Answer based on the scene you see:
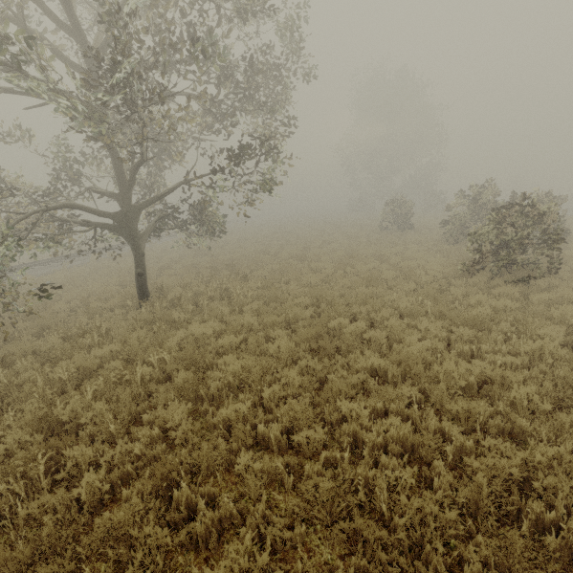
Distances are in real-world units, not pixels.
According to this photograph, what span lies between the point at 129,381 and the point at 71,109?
231 inches

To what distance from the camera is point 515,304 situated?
8015 mm

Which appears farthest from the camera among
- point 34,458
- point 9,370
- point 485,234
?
point 485,234

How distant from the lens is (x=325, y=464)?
177 inches

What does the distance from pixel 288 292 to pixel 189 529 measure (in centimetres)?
859

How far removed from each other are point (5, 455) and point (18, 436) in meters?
0.42

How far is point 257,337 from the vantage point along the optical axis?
8244 mm

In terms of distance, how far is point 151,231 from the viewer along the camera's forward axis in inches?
485

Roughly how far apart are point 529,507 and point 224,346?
6.08m

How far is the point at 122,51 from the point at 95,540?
7.93 m

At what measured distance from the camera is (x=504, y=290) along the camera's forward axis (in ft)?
29.2

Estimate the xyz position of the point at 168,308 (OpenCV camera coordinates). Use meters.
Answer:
(-4.33, 0.81, 11.40)

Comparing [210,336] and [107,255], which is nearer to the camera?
[210,336]

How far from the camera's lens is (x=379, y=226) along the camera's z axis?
24.9 m

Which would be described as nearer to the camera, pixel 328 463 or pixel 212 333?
pixel 328 463

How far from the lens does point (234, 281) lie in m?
12.4

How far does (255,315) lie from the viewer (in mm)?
9722

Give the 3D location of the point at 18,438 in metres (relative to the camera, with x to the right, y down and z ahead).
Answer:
(-4.30, 2.44, 5.03)

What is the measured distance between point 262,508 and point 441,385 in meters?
3.45

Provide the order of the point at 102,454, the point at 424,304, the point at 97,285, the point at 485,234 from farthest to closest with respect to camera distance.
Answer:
the point at 97,285 > the point at 485,234 > the point at 424,304 > the point at 102,454

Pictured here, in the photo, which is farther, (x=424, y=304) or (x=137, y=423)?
(x=424, y=304)

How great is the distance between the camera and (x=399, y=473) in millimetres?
3981

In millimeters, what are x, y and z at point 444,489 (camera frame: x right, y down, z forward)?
(1895, 2431, 3642)
